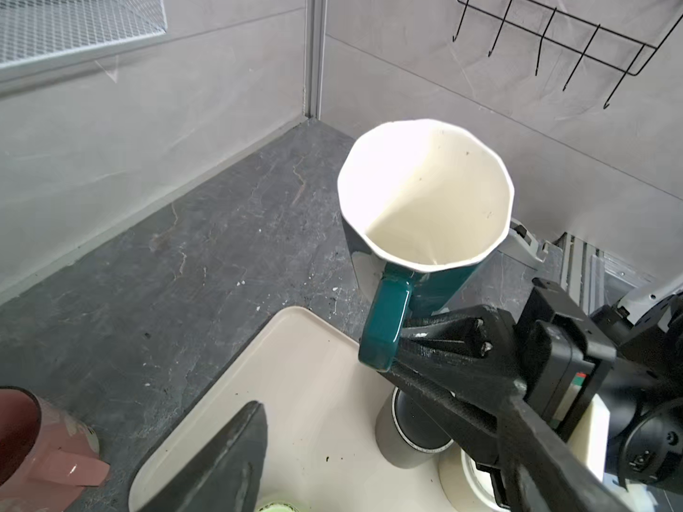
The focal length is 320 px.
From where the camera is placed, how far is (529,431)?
74mm

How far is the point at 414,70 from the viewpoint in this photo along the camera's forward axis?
0.69 m

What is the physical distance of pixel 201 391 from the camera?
440 millimetres

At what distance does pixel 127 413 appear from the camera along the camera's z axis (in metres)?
0.42

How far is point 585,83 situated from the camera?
51.3cm

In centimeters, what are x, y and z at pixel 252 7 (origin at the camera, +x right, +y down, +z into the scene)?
(-16.3, -43.8, 60.3)

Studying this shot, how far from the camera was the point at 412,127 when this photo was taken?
163 mm

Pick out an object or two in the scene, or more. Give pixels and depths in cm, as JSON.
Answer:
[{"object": "tray", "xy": [283, 343], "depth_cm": 48.0}, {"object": "mug", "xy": [425, 195], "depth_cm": 19.0}]

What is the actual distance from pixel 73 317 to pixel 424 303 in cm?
51.3

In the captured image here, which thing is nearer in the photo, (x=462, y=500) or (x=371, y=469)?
(x=462, y=500)

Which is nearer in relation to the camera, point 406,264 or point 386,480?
point 406,264

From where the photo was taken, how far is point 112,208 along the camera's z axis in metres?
0.58

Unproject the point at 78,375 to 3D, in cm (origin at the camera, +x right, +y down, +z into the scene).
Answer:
(-31.3, 13.4, 44.2)

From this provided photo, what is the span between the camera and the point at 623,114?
19.91 inches

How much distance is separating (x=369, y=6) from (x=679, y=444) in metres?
0.80

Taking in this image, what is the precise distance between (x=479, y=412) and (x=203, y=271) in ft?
1.59

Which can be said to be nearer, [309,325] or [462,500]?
[462,500]

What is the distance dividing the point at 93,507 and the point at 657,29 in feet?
3.08
